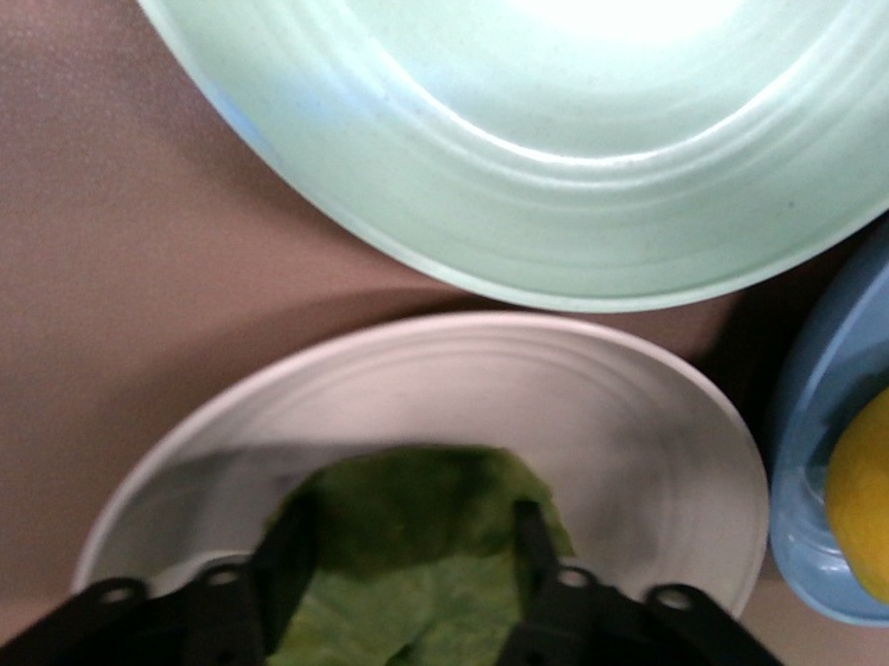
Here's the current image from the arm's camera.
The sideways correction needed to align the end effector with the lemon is 5.3 inches to the right.
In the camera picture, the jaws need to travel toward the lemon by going up.
